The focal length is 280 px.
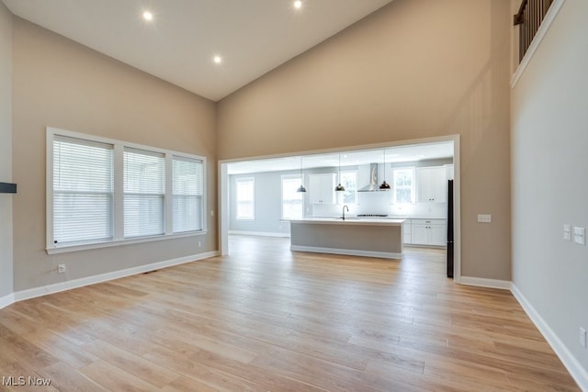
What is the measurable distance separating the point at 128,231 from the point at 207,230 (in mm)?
1905

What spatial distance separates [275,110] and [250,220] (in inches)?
261

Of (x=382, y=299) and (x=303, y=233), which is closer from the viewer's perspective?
(x=382, y=299)

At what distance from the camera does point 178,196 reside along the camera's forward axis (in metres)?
6.11

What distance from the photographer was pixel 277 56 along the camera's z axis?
5715mm

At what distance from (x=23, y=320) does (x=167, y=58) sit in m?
4.36

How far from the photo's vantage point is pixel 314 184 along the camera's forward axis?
405 inches

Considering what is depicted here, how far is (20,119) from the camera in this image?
149 inches

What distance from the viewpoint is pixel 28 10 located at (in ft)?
12.1

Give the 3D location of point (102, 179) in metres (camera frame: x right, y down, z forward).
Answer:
(-3.22, -0.28, 4.72)

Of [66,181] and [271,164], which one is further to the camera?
[271,164]

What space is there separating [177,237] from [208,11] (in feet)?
14.0

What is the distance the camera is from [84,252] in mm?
4465

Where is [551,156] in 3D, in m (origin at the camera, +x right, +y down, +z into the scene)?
(2.38, -0.36, 2.59)

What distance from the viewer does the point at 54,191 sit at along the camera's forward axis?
412 centimetres

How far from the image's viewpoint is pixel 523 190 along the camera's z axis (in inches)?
138

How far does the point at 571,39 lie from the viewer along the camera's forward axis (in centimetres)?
222

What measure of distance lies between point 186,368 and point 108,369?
62 centimetres

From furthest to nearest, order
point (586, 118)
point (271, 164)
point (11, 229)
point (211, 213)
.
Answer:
1. point (271, 164)
2. point (211, 213)
3. point (11, 229)
4. point (586, 118)

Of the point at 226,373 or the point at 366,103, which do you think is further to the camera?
the point at 366,103

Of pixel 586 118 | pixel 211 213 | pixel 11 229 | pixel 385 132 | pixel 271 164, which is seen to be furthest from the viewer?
pixel 271 164

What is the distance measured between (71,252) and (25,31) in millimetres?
3148

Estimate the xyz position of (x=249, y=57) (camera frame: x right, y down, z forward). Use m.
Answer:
(-0.87, -2.69, 5.46)
